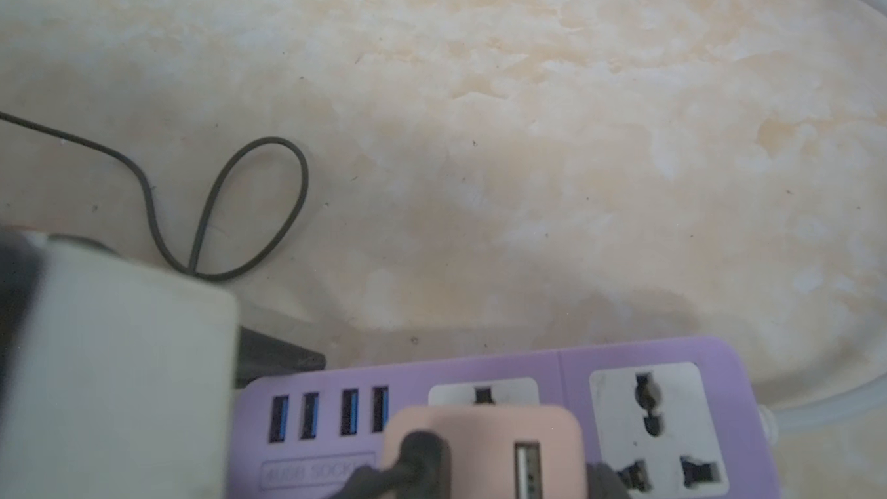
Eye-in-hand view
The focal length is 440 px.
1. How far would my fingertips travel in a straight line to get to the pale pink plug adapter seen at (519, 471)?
2.3 cm.
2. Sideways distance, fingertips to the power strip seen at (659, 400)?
Right by 4.8 cm.
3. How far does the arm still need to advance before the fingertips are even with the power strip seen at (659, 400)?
2.4 cm.
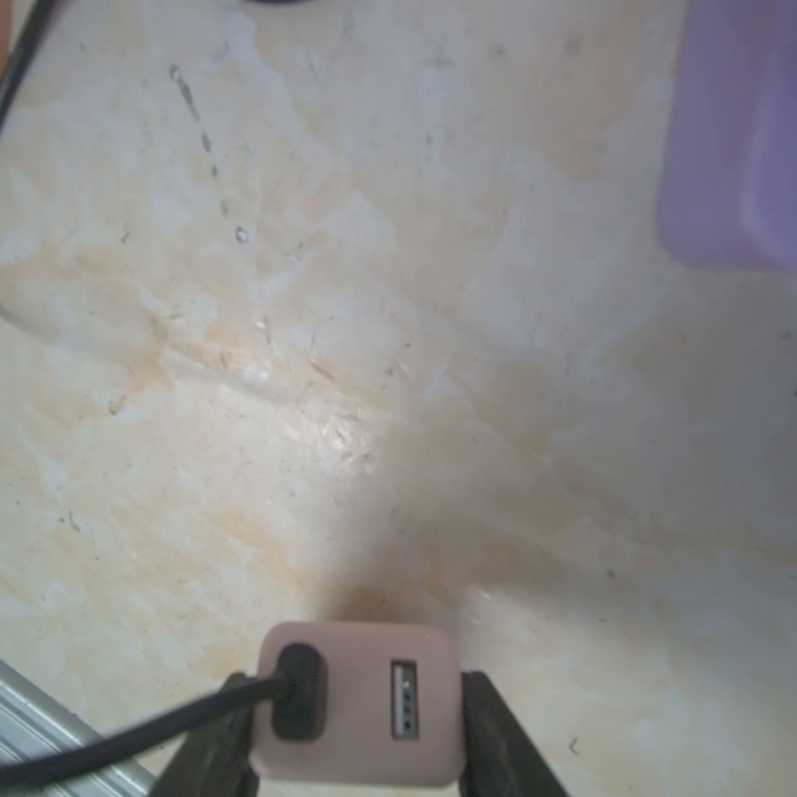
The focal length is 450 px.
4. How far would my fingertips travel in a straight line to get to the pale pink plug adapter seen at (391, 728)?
1.6 cm.
